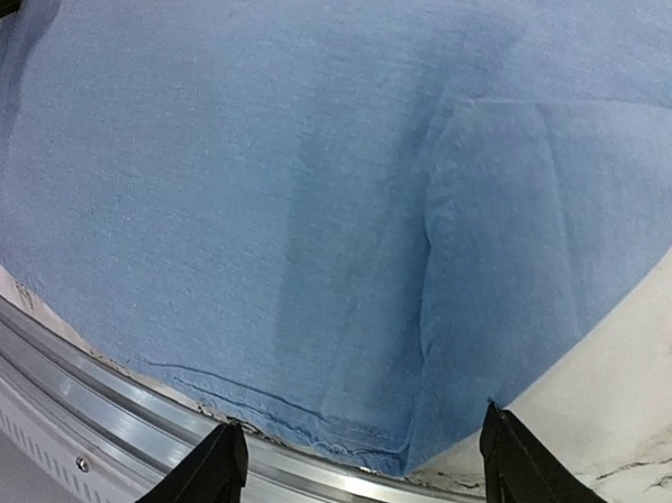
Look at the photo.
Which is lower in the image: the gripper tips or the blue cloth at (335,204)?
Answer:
the gripper tips
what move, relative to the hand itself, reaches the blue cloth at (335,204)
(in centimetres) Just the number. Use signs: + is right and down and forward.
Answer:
[-0.5, -5.0, +4.2]
